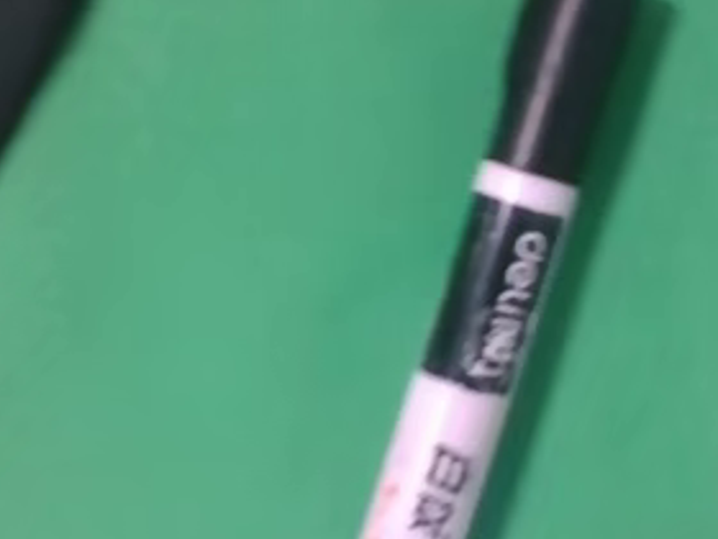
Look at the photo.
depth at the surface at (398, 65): 25.2 centimeters
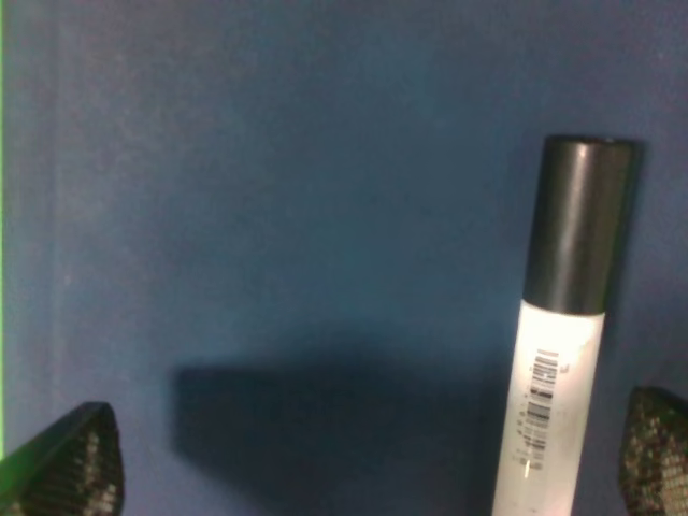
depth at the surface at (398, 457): 14.7 centimeters
